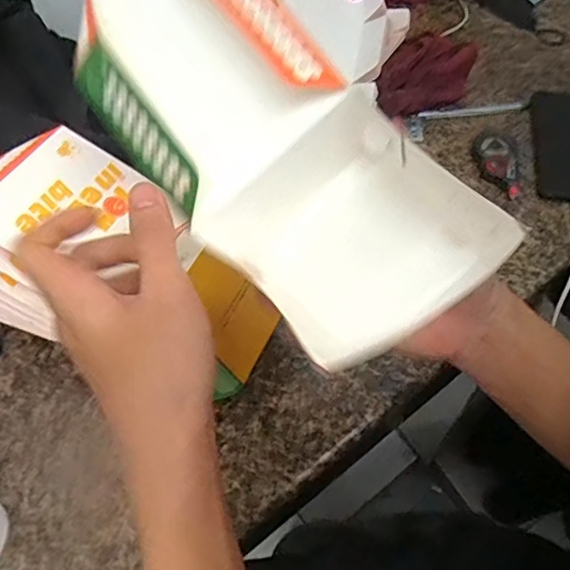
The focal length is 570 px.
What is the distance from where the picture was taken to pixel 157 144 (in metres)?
0.29

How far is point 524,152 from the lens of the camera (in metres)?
0.61

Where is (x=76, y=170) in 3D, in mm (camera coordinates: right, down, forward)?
(-151, -83, 417)

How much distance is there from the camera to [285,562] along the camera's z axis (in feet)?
1.73

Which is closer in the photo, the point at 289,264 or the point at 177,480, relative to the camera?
the point at 177,480

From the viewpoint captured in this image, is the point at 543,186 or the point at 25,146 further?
the point at 543,186

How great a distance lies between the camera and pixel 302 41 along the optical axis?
0.904 ft

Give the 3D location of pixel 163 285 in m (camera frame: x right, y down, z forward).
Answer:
(-0.054, 0.000, 0.257)

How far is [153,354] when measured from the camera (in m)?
0.25

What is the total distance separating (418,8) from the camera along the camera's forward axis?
0.80 m

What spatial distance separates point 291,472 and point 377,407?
0.09m

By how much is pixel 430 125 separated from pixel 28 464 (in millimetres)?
526

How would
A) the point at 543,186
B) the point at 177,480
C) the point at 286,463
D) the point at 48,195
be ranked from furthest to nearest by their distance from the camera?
the point at 543,186 > the point at 286,463 > the point at 48,195 > the point at 177,480

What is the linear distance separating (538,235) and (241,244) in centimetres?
34.5

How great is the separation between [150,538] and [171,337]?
83mm

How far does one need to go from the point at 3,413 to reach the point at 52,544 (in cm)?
11.7

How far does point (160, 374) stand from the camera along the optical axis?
246 millimetres

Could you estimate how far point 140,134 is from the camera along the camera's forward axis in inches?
11.45

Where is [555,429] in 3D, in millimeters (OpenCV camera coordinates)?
(187, 100, 389)

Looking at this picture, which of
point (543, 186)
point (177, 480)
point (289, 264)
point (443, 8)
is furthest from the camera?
point (443, 8)

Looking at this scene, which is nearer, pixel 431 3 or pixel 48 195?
pixel 48 195

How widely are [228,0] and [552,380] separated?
0.30 meters

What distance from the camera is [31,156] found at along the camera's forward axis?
41.3 centimetres
